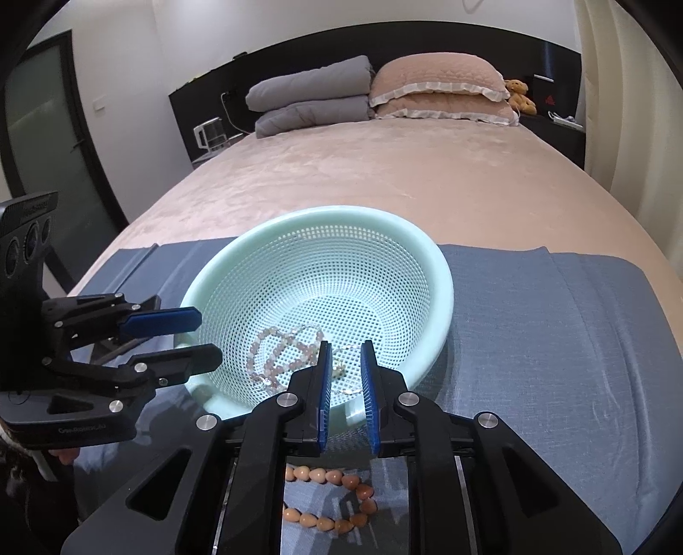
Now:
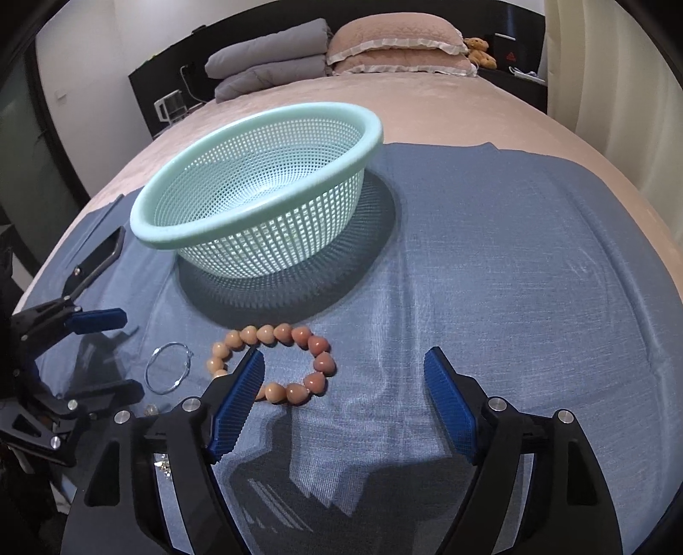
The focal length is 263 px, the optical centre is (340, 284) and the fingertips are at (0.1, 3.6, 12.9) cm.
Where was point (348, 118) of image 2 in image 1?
[410, 242]
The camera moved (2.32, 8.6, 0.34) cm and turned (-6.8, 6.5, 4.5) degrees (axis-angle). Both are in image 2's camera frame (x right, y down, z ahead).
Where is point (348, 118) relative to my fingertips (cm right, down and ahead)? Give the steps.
In image 1: (410, 242)
Lens distortion: too large to triangulate
Depth ≈ 19.2 cm
Right of the camera ≈ 0.7 cm
Down from the camera ≈ -14.2 cm
Offset = (right, down, depth) - fingertips = (0.7, -14.2, 19.2) - (0.1, 3.6, 12.9) = (0.6, -17.8, 6.3) cm
Between the fingers? no
